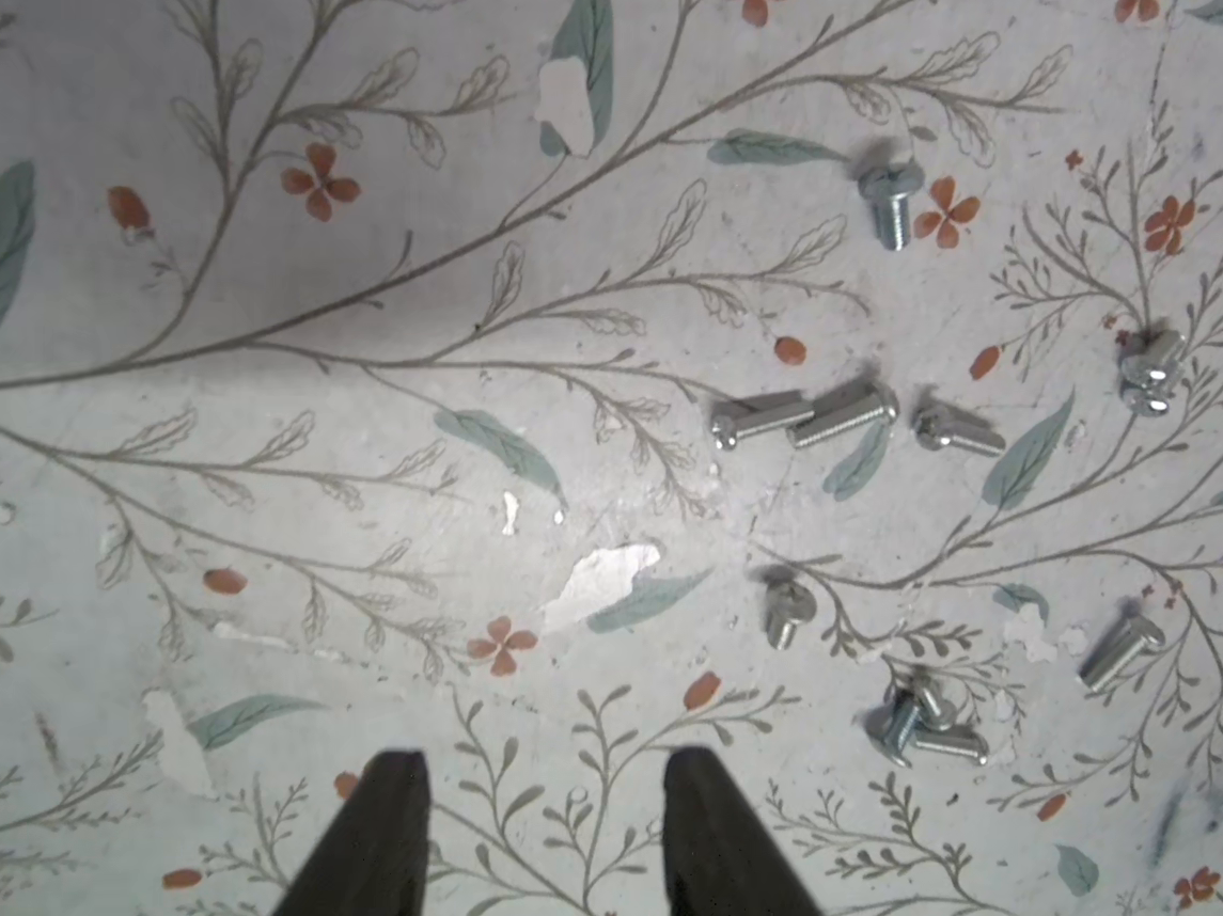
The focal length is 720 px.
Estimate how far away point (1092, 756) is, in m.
0.213
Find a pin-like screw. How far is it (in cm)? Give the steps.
Pixel: (1138, 633)
Edge pixels: (1078, 677), (1155, 625)
Size in the image = √((1155 − 1078)² + (677 − 625)²) = 93 px
True size ≈ 2.4 cm
Distance from the camera = focal length × true size / size in the image = 720 × 2.4 / 93 = 18.6 cm
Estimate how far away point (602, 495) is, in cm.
15.8
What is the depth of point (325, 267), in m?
0.134
